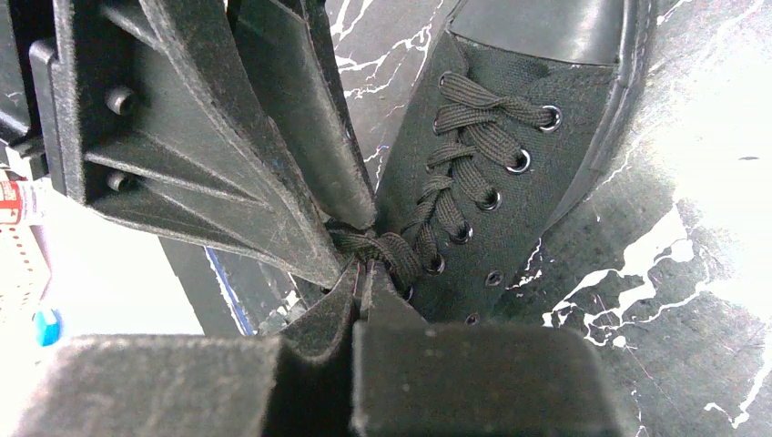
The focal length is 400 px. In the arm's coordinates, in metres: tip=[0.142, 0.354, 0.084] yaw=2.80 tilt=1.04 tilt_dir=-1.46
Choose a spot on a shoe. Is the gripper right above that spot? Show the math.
Shoe: pixel (529, 84)
Going straight down, the gripper lands at: (365, 269)
Gap right in the picture ≈ 0.055 m
Gap up in the picture ≈ 0.065 m
Picture right, in the arm's axes = (cos(yaw), sin(yaw)) = (cos(2.80), sin(2.80)) = (-0.942, 0.335)
Picture up, in the arm's axes = (-sin(yaw), cos(yaw)) = (-0.335, -0.942)
Move = gap right * picture right + gap up * picture up = 0.055 * (-0.942, 0.335) + 0.065 * (-0.335, -0.942) = (-0.074, -0.043) m
Target = tip + move = (0.142, 0.354) + (-0.074, -0.043) = (0.068, 0.311) m
Distance to move = sqrt((-0.074)^2 + (-0.043)^2) = 0.086 m
Lined up (within 0.02 m)? 0.086 >= 0.02, so no
